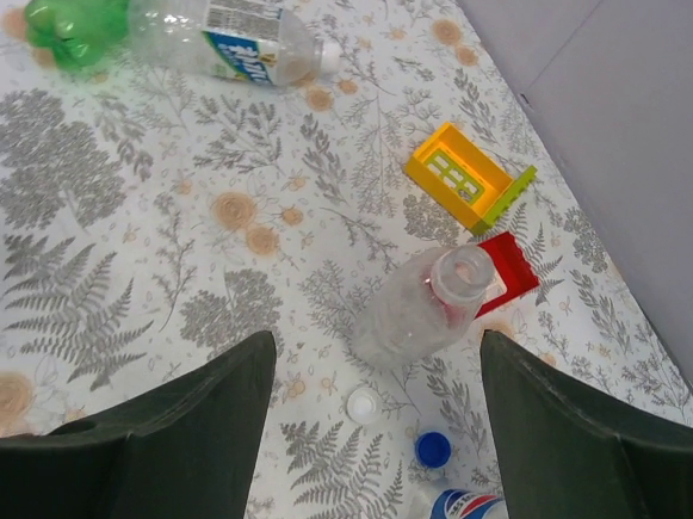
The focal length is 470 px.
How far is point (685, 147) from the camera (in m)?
0.431
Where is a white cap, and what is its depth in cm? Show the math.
Position in the image: (362, 405)
Edges: (361, 424), (364, 387)
Span in pixels = √((364 - 361)² + (424 - 387)²) = 37 px
Actual span ≈ 3.2 cm
Depth = focal length × actual span / span in pixels = 470 × 3.2 / 37 = 40.6 cm
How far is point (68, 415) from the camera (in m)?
0.368
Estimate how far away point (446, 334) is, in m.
0.298
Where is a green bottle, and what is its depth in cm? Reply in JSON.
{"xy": [66, 19], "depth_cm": 40.4}
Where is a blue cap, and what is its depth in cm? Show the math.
Position in the image: (432, 448)
Edges: (432, 432), (432, 468)
Span in pixels = 468 - 432 = 36 px
Actual span ≈ 3.0 cm
Depth = focal length × actual span / span in pixels = 470 × 3.0 / 36 = 39.2 cm
